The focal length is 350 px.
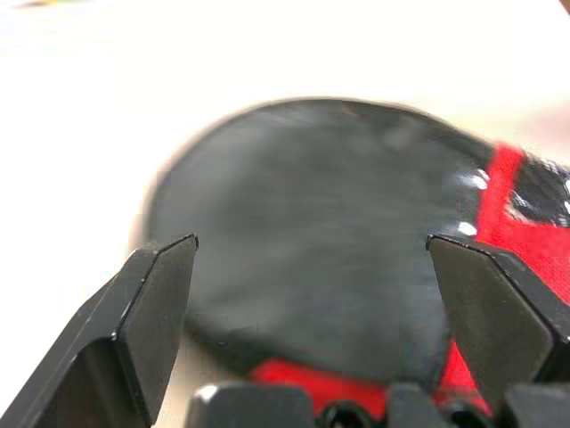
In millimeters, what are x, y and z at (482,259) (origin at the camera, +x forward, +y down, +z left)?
(79, 10, -45)

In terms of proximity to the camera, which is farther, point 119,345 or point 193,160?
point 193,160

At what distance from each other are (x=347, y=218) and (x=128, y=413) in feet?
0.45

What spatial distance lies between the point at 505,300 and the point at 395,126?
0.598ft

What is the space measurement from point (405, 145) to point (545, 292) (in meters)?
0.17

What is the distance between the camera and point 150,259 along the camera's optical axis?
75 millimetres

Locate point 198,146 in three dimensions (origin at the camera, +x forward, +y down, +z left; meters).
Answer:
(0.222, -0.044, 0.055)

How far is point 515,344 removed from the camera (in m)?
0.07

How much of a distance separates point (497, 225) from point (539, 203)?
28mm

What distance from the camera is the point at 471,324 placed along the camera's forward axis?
82 millimetres

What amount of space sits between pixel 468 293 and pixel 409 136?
16.1 cm

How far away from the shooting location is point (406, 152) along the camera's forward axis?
0.22 metres

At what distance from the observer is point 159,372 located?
7.1 centimetres

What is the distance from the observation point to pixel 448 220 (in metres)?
0.18

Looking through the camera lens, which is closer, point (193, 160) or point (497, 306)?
point (497, 306)

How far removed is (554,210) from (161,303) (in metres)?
0.20

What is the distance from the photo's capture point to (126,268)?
0.07m

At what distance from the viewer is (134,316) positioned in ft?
0.20

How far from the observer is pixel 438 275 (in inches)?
3.97

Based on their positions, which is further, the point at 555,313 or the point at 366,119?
the point at 366,119

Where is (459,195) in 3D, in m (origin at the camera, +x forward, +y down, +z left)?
(0.194, -0.011, -0.096)
